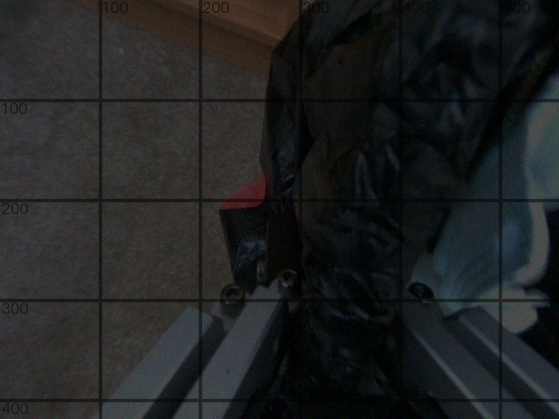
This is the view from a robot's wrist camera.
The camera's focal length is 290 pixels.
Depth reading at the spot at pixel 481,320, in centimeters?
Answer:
8.2 cm
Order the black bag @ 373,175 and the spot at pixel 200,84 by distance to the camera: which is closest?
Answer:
The black bag @ 373,175
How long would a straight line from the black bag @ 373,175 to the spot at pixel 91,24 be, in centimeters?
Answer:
52.4 cm
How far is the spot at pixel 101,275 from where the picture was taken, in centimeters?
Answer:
32.6 cm
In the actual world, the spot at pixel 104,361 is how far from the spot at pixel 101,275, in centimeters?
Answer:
7.2 cm
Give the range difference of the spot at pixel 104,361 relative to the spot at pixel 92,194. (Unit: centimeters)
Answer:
-5.3 cm
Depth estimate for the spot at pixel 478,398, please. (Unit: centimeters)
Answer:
6.5 cm
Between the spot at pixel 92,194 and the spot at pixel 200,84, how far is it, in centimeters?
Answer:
18.9 cm
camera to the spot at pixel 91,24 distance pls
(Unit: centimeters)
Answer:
43.2 cm
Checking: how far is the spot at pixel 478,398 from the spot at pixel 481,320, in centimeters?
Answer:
2.4 cm
